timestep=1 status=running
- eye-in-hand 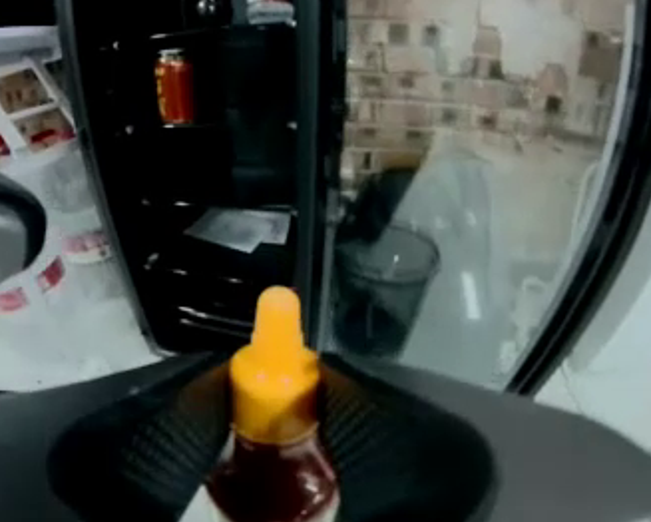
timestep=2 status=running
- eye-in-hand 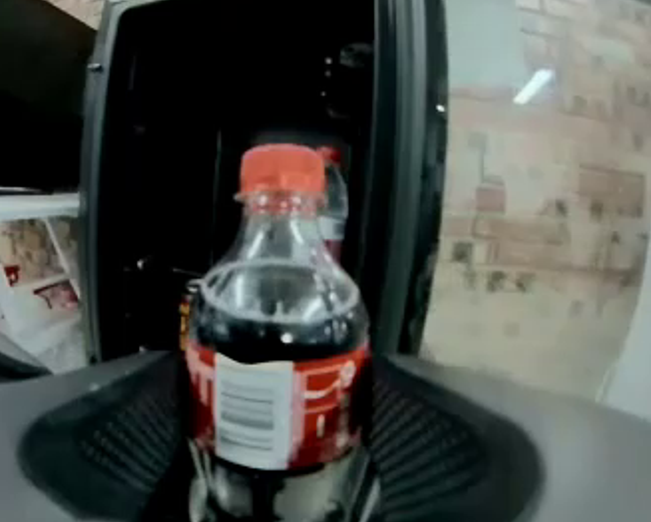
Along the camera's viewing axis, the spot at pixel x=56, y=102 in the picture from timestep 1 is 43.6 cm out.
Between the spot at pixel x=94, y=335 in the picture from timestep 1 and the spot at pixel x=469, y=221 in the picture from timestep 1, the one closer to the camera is the spot at pixel x=469, y=221 in the picture from timestep 1.
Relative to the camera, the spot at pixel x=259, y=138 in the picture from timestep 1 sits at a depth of 62.4 cm.
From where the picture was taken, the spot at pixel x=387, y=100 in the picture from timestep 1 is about 63.9 cm away.
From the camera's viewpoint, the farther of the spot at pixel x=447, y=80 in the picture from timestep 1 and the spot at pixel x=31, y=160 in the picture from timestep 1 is the spot at pixel x=447, y=80 in the picture from timestep 1.
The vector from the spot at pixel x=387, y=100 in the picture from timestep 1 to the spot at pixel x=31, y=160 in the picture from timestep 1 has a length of 77.8 cm.
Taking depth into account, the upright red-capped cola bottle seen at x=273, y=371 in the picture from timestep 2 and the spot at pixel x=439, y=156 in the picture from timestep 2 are 18.8 cm apart.
